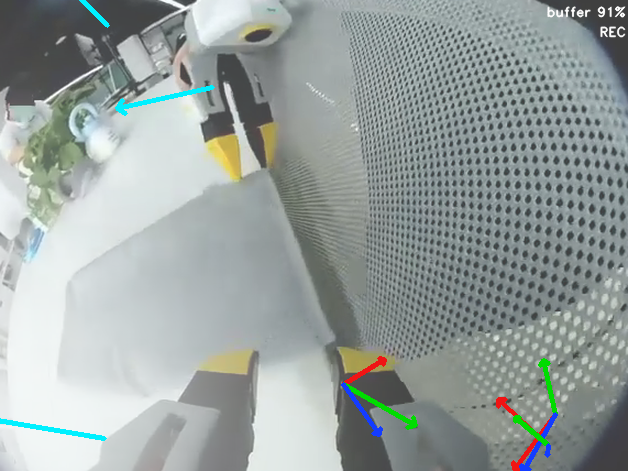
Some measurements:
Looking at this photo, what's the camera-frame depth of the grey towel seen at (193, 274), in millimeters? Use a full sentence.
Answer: The picture puts the grey towel seen at (193, 274) at a depth of 185 mm.
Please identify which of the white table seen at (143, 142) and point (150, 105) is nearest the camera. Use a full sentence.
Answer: Depth-wise, of the white table seen at (143, 142) and point (150, 105), the nearer is the white table seen at (143, 142).
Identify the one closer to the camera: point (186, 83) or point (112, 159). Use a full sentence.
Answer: Comparing point (186, 83) and point (112, 159), the smaller distance from the camera belongs to point (186, 83).
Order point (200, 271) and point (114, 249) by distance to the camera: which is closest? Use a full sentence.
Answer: Of point (200, 271) and point (114, 249), the shallower in depth is point (200, 271).
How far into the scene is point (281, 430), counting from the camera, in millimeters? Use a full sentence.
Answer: Point (281, 430) has a depth from the camera of 112 mm.
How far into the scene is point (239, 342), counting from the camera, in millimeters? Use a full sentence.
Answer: From where the picture was taken, point (239, 342) is about 149 mm away.
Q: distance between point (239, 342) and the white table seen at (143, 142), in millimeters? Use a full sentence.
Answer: The actual distance between point (239, 342) and the white table seen at (143, 142) is close to 540 mm.
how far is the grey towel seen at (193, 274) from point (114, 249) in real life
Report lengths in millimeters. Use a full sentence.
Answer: The straight-line distance between point (114, 249) and the grey towel seen at (193, 274) is 157 mm.
